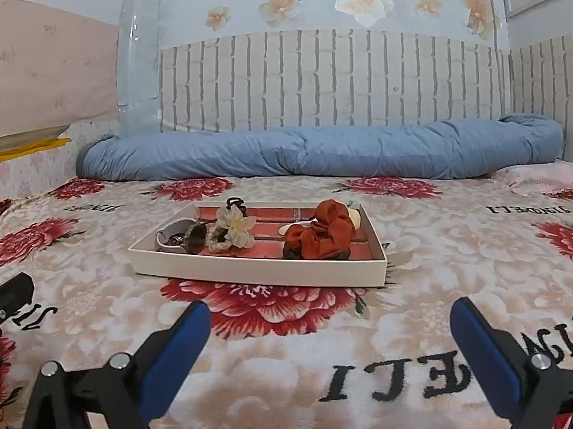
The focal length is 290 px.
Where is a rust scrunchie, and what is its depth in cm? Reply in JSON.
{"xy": [326, 238], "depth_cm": 36.5}
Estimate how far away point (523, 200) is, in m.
0.692
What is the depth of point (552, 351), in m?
0.186
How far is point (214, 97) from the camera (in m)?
1.267
